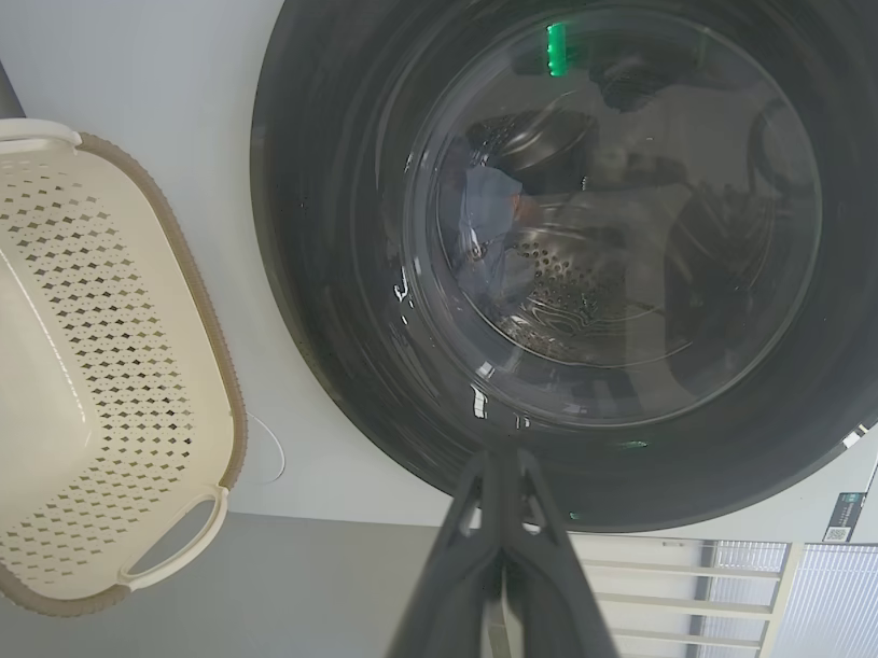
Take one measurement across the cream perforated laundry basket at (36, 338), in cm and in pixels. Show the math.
Physical size ≈ 28.4 cm
Edge pixels: (36, 121), (36, 611)
Apparent size = 611 - 121 = 490 px
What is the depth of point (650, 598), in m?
1.69
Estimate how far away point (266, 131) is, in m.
0.33
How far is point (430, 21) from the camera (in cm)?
29.7
